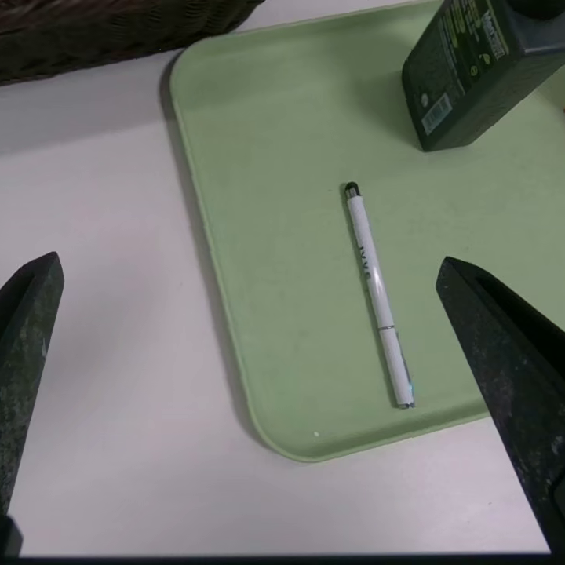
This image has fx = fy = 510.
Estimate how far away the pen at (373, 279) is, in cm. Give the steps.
Real span ~ 13.8 cm
Opposite edges: (348, 183), (407, 407)
Span in the image = sqrt((407 - 348)**2 + (407 - 183)**2) = 232 px
Distance = focal length * real span / span in the image = 510 * 13.8 / 232 = 30.3 cm
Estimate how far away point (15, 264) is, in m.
0.305
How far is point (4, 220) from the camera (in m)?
0.310
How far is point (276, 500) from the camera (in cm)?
28.1
